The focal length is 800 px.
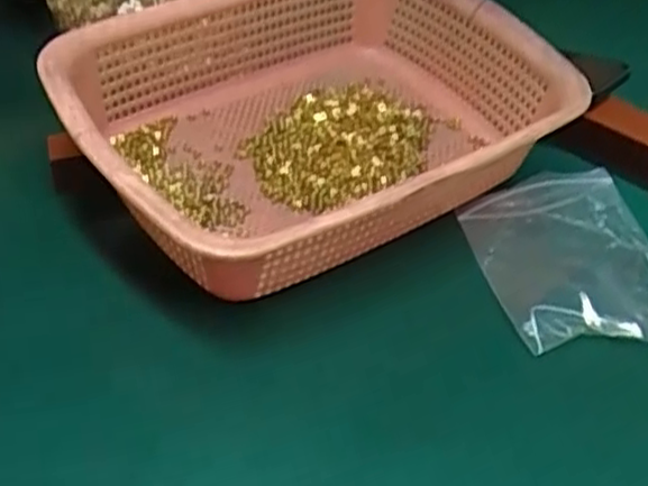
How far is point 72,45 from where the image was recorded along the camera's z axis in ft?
1.577

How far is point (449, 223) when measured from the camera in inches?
20.02

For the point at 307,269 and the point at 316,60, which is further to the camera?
the point at 316,60

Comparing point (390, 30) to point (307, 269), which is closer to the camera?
point (307, 269)

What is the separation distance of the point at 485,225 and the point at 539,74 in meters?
0.112

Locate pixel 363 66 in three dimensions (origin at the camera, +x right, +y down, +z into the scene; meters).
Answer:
(0.030, -0.137, 0.618)

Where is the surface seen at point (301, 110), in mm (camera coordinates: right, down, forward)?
(-16, -94, 564)

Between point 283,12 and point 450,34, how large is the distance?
122mm

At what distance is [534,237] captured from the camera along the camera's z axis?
19.10 inches

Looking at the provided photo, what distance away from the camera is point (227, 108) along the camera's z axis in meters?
0.571

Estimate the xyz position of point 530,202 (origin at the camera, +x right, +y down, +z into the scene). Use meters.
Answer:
(0.131, -0.026, 0.510)

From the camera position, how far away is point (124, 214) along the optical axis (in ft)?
1.782

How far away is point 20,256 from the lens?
657mm

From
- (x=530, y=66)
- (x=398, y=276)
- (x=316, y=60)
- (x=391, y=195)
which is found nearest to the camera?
(x=391, y=195)

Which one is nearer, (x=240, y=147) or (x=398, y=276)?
(x=398, y=276)

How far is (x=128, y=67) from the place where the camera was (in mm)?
517

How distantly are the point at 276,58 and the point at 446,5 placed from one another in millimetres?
128

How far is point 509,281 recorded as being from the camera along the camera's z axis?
1.467 feet

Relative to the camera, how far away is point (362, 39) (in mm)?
620

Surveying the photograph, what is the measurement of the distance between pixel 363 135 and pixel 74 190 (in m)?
0.202

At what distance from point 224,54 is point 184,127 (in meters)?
0.060

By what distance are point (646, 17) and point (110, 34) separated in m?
0.637

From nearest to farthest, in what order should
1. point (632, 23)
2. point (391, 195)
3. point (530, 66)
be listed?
1. point (391, 195)
2. point (530, 66)
3. point (632, 23)
